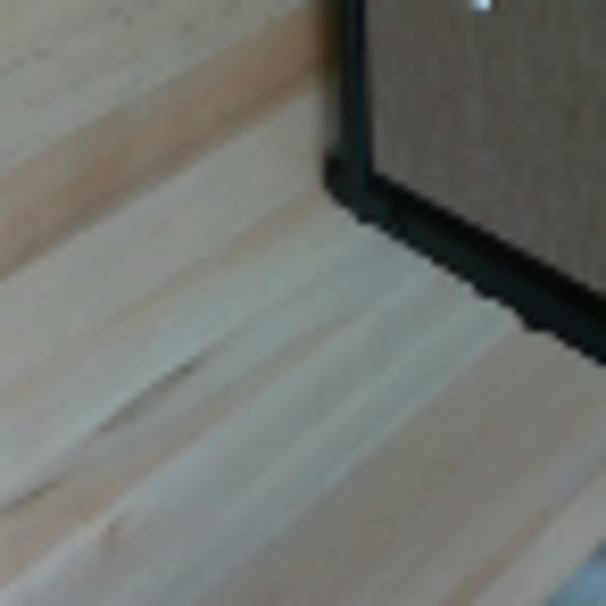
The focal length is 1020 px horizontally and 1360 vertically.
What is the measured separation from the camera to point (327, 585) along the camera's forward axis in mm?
610

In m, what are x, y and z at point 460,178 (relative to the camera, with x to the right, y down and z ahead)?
(0.072, -0.042, 0.473)

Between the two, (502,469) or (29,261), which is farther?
(502,469)

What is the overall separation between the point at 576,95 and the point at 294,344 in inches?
7.56

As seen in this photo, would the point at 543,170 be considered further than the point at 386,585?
No

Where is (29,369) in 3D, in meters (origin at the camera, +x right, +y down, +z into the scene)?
(-0.123, 0.022, 0.454)

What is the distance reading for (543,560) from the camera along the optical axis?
747mm

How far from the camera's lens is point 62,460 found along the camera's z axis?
47.5cm

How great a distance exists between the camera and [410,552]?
652mm

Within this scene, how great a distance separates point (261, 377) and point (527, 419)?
233mm

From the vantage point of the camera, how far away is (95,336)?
1.550 ft

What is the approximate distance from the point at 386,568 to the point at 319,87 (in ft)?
0.788

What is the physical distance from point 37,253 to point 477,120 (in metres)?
0.198

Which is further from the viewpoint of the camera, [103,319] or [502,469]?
[502,469]

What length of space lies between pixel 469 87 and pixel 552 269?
70 mm

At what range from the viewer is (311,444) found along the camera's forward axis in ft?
1.891

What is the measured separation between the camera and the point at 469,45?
17.72 inches

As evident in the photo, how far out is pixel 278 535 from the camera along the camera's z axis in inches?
22.66

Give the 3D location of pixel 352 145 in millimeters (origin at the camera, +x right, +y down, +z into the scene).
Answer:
(25, -59, 517)

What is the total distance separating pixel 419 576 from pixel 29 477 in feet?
0.949

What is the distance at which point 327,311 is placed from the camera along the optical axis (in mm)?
561
